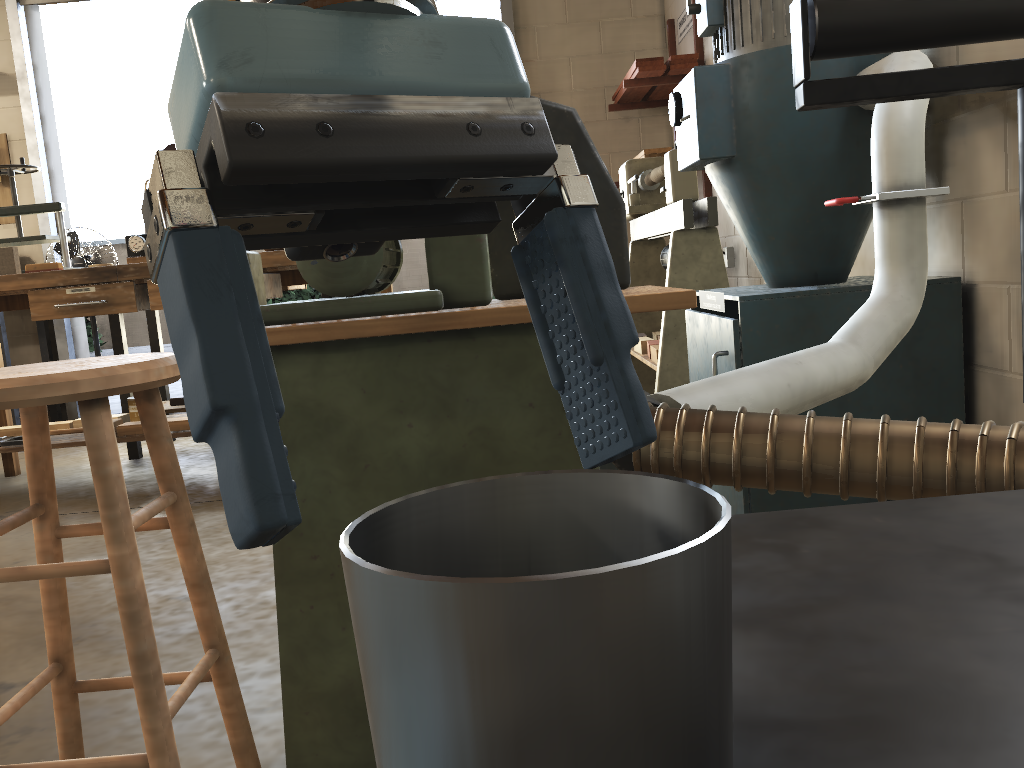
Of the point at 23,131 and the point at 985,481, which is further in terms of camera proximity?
the point at 23,131

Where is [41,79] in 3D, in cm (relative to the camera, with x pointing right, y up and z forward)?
(-294.5, 190.6, 570.9)

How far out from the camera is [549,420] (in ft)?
4.268

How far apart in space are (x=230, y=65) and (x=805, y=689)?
9.05 inches

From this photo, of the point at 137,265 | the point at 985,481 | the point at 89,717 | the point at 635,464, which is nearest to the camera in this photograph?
the point at 985,481

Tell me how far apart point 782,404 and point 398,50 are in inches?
48.12

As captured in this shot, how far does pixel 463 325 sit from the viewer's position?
4.080 feet

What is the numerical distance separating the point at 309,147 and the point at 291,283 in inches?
157.06

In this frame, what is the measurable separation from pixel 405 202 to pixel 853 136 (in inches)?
85.15

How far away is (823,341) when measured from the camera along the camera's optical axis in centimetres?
218.2

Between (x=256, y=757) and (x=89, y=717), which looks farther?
(x=89, y=717)

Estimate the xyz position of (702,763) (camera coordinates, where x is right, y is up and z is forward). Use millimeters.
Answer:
(39, -78, 189)

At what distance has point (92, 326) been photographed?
17.531 feet

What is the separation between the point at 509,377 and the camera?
129.3 centimetres

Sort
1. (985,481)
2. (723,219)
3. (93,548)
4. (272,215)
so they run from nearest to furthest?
(272,215) → (985,481) → (93,548) → (723,219)

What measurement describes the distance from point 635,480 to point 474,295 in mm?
1098

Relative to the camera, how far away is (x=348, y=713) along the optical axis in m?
1.353

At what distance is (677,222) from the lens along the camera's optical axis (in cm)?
326.7

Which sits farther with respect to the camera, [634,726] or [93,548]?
[93,548]

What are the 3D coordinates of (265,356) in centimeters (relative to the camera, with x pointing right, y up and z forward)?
(-5.8, 0.6, 21.5)

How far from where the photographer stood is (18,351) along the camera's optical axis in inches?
229.37

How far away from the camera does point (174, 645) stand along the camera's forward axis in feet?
6.394
